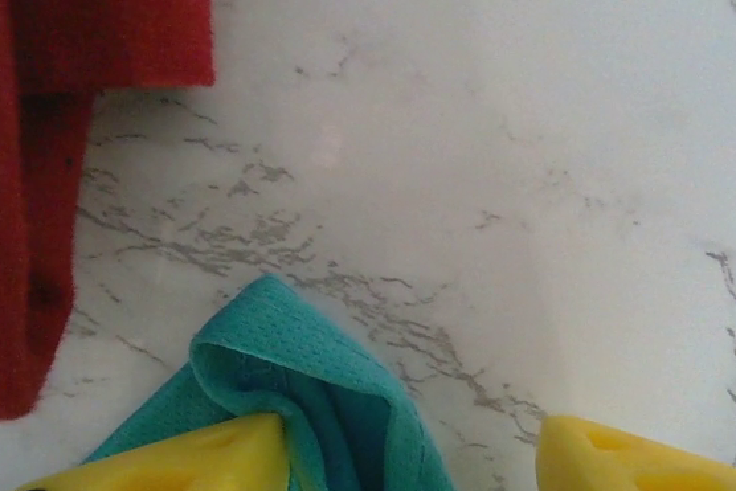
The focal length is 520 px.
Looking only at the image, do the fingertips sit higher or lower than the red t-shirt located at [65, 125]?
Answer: Lower
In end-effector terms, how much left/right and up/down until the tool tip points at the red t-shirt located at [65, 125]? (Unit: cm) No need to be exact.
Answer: Left 5 centimetres; up 6 centimetres
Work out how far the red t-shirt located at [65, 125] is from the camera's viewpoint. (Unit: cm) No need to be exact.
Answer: About 7 centimetres
